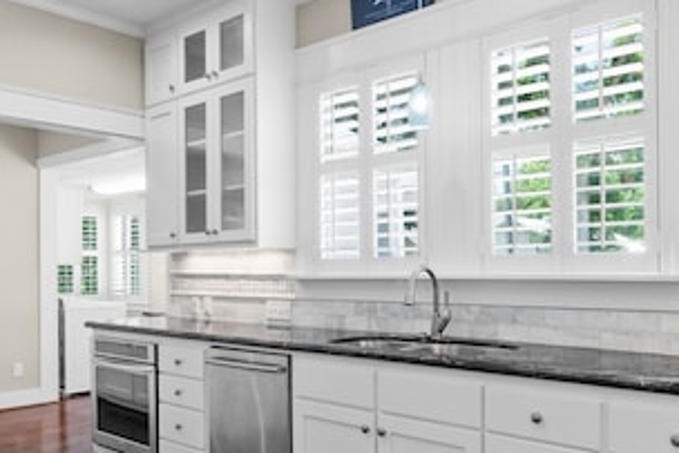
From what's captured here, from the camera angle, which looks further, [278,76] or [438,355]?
[278,76]

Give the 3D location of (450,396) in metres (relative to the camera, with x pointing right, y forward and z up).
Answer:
(0.39, 2.48, -0.60)

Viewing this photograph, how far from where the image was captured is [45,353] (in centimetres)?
633

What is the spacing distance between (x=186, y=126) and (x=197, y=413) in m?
1.76

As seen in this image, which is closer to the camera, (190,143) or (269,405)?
(269,405)

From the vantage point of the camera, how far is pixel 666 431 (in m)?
1.98

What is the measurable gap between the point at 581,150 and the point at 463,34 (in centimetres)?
80

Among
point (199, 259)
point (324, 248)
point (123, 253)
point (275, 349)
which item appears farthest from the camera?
point (123, 253)

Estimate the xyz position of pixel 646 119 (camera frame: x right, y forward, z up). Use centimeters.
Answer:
(114, 266, 39)

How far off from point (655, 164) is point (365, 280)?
1495mm

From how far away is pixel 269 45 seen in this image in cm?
391

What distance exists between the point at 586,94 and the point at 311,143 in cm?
155

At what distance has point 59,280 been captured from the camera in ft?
23.1

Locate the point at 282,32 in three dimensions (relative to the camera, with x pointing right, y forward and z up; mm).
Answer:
(-311, 3993, 1055)

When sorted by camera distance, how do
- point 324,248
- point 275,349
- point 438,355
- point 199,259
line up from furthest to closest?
point 199,259 > point 324,248 > point 275,349 > point 438,355

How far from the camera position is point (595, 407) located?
2.13m

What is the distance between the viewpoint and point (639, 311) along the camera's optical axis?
2665 mm

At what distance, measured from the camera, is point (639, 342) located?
266cm

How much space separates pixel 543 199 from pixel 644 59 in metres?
0.64

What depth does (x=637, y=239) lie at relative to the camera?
268cm

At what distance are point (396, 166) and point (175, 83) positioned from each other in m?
1.67

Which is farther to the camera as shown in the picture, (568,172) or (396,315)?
(396,315)

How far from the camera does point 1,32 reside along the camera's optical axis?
403 cm
